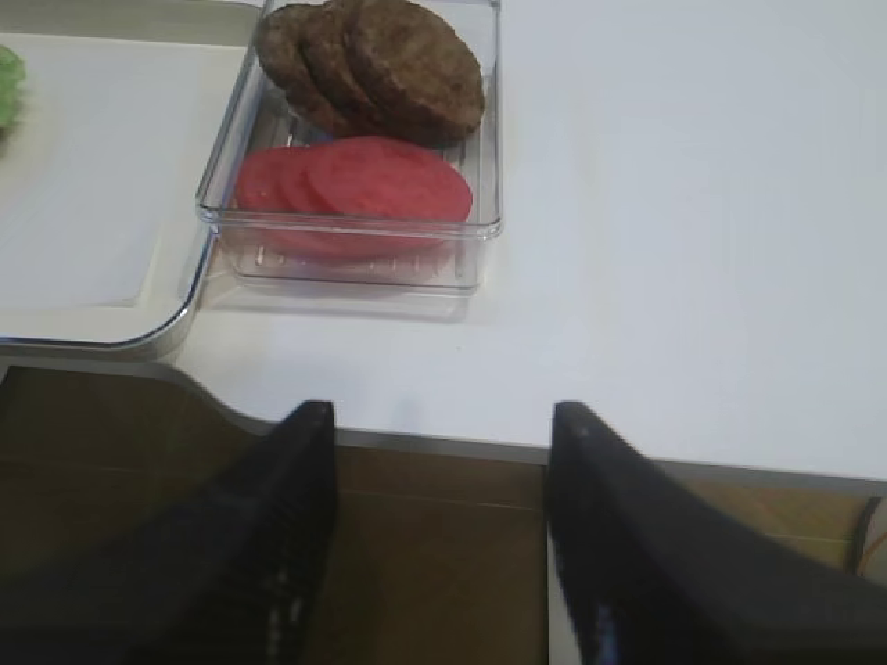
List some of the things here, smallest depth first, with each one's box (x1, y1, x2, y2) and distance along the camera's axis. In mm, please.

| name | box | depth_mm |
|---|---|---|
| brown meat patty | [255, 4, 359, 136] | 346 |
| brown meat patty | [301, 0, 384, 133] | 347 |
| clear plastic container | [197, 0, 502, 295] | 355 |
| brown meat patty | [345, 0, 485, 143] | 362 |
| green lettuce | [0, 46, 25, 130] | 379 |
| white tray | [0, 0, 256, 357] | 433 |

